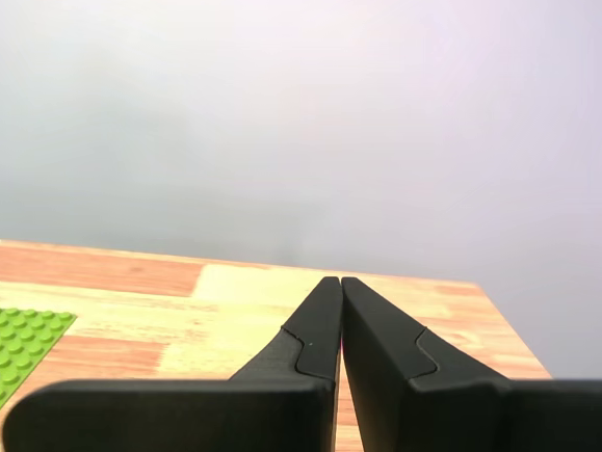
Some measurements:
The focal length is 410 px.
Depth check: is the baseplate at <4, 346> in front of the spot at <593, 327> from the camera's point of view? Yes
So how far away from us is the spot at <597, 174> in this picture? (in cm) I'd estimate 101.2 centimetres.
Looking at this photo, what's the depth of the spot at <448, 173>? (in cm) The depth is 101.6 centimetres.
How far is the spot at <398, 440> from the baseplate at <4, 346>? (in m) ~0.399 metres
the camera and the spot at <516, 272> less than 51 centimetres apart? No
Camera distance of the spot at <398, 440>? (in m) That's 0.063 metres.
